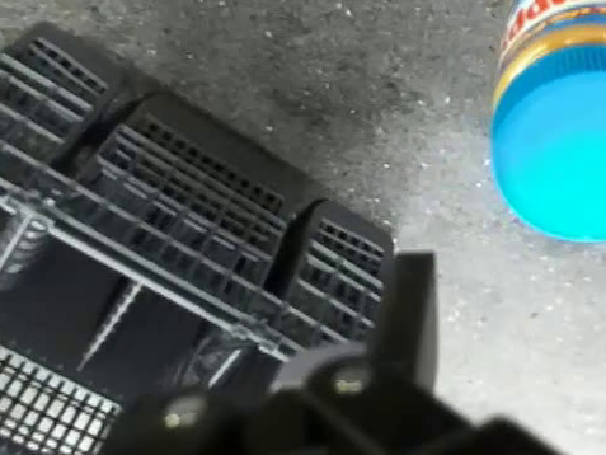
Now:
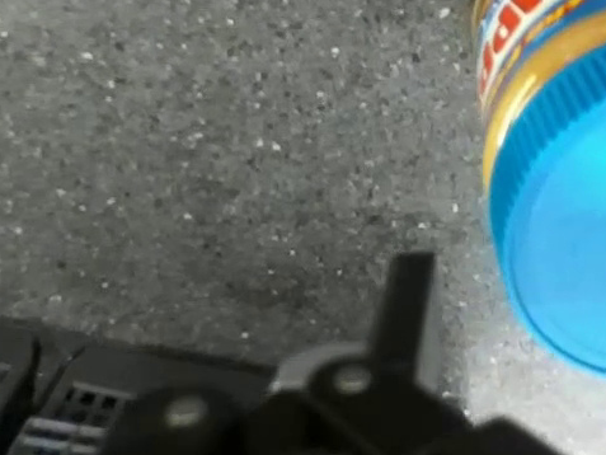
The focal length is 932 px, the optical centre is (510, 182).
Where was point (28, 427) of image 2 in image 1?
[118, 130]
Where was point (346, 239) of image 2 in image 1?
[366, 91]
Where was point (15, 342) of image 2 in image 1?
[112, 71]
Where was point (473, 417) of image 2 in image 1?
[397, 245]
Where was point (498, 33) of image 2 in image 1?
[532, 7]
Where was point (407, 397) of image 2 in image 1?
on the gripper
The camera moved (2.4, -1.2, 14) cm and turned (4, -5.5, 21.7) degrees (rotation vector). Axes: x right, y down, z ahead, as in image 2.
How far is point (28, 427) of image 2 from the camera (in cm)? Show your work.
Same point in image 1: (118, 130)
Lens distortion: small
Corrected for the turn = (118, 130) rotated by (-4, 5.5, -21.7) degrees = (236, 322)
Parallax in x = 236 - 28 = 208 px
Pixels from centre = 236 - 510 = -274 px
Depth = (focal length * move right - pixels from centre * move ahead) / parallax = (932 * 2.4 - (-274) * 14) / 208 = (2236.8 - (-3836)) / 208 = 6072.8 / 208 = 29.2 cm
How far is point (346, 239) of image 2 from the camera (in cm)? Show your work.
Same point in image 1: (366, 91)
Lens distortion: small
Corrected for the turn = (366, 91) rotated by (-4, 5.5, -21.7) degrees = (444, 198)
Parallax in x = 444 - 346 = 98 px
Pixels from centre = 444 - 510 = -66 px
Depth = (focal length * move right - pixels from centre * move ahead) / parallax = (932 * 2.4 - (-66) * 14) / 98 = (2236.8 - (-924)) / 98 = 3160.8 / 98 = 32.3 cm
